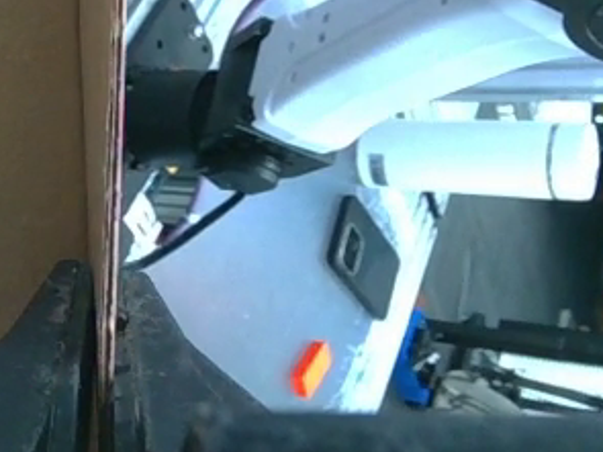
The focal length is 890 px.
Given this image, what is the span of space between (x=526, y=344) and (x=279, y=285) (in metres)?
3.669

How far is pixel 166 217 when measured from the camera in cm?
62.4

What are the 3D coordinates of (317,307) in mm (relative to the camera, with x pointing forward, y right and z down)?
(866, 12, 76)

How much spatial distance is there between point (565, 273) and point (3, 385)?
19.274 ft

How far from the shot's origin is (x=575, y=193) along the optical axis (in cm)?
83.9

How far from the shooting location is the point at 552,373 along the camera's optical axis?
4329 millimetres

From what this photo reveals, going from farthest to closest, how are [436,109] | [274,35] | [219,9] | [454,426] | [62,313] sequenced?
[436,109]
[219,9]
[274,35]
[62,313]
[454,426]

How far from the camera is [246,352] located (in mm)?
746

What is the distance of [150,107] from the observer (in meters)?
0.538

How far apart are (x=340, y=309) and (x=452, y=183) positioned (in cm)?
16.4

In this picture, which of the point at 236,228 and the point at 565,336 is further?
the point at 565,336

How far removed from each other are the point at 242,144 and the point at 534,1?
0.210 metres

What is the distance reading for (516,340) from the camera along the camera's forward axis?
4262mm

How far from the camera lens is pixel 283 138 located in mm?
469

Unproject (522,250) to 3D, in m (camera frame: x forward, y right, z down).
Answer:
(4.986, 1.116, 0.116)

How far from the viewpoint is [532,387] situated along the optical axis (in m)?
4.322

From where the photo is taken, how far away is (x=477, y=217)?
434.8 centimetres

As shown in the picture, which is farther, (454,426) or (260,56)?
(260,56)

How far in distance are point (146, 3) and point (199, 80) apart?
0.092 metres

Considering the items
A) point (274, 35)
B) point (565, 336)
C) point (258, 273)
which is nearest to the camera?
point (274, 35)

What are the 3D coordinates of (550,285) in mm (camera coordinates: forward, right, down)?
(5480, 1376, 324)

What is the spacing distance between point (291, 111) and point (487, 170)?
0.447 m
